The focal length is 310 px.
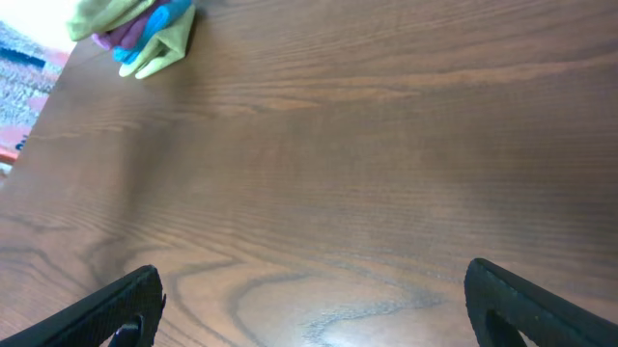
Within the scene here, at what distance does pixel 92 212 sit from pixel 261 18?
1.350 ft

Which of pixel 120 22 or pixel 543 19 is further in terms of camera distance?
pixel 120 22

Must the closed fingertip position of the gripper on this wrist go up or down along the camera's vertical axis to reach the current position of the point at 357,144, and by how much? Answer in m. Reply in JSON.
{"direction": "up", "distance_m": 0.062}

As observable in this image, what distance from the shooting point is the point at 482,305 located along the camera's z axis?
8.1 centimetres

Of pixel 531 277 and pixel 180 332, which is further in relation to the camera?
pixel 180 332

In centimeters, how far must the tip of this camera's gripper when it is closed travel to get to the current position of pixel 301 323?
20.1

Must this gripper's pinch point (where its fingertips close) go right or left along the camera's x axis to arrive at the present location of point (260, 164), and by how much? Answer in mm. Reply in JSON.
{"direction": "left", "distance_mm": 53}

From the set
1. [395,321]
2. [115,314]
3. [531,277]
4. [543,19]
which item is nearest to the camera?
[115,314]

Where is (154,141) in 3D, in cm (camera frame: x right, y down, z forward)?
(-24.0, -4.9, 49.2)

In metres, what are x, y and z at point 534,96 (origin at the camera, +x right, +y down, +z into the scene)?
(0.181, -0.060, 0.245)

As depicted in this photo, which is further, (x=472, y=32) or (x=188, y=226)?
(x=188, y=226)

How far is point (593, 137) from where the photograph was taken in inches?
8.56

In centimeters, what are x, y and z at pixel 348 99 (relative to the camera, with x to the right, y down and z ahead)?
(4.5, -7.7, 33.4)

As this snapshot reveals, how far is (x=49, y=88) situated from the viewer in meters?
1.057

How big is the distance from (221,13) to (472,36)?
41.2 cm

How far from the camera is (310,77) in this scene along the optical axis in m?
0.374

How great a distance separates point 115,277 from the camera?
0.418 meters

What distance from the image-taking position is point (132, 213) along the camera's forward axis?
1.478 feet

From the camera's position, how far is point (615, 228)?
195 millimetres

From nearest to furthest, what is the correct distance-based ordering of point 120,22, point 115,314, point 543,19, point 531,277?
point 115,314
point 531,277
point 543,19
point 120,22

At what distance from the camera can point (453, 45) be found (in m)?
0.296

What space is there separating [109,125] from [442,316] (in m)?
0.625

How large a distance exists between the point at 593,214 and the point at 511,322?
0.634 ft

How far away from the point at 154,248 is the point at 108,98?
0.401 m

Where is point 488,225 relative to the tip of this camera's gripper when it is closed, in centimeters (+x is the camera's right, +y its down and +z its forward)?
(13.4, 0.4, 13.5)

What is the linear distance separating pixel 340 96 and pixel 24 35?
1204 millimetres

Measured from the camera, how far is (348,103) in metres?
0.333
